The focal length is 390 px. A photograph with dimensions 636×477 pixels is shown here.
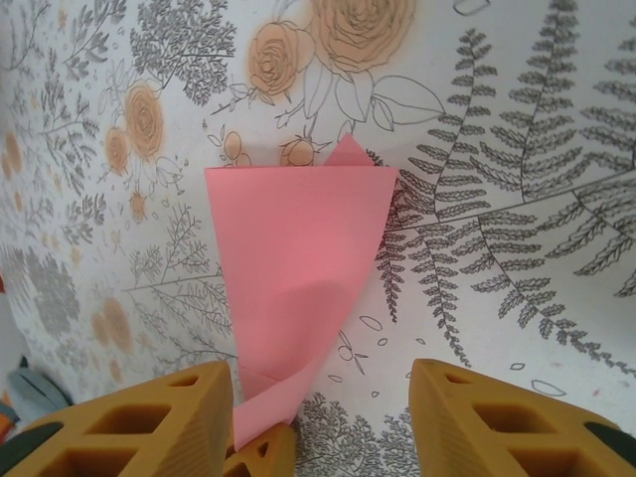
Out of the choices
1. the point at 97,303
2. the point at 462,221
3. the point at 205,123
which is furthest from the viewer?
the point at 97,303

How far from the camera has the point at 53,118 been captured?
11.90 inches

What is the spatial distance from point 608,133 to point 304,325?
122 millimetres

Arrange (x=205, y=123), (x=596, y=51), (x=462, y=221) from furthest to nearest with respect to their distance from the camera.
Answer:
(x=205, y=123) → (x=462, y=221) → (x=596, y=51)

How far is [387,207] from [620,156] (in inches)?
2.44

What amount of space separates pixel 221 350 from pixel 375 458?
0.102 meters

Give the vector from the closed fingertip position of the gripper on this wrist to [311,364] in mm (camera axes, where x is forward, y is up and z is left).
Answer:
(78, -21, 4)

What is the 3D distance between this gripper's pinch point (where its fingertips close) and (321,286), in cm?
6.2

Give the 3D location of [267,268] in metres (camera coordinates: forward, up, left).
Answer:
(0.166, -0.013, 0.022)

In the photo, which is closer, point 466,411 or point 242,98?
point 466,411

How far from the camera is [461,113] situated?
0.365 ft

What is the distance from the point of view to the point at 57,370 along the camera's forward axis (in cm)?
46.0

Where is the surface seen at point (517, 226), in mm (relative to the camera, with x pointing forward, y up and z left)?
(108, 3, -55)

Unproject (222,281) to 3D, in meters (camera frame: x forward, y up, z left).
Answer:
(0.205, -0.023, 0.051)

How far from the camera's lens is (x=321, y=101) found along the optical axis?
14.1 cm

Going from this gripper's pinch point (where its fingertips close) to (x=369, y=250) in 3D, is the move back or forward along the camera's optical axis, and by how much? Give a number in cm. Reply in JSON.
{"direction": "forward", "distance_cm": 4.4}

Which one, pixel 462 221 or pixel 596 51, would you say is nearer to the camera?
pixel 596 51

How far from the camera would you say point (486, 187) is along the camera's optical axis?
11.1 cm

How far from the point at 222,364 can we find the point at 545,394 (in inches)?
3.66

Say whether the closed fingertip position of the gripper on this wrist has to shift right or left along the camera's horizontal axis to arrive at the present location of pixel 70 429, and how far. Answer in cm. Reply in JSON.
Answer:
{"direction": "left", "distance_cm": 4.1}

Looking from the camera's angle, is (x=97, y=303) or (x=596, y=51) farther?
(x=97, y=303)

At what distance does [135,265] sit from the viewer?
0.266 meters

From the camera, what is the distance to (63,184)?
1.047 feet

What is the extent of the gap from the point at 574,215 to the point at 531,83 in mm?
35

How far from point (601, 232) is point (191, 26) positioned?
178mm

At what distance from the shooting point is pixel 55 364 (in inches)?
18.14

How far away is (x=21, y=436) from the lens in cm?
6.2
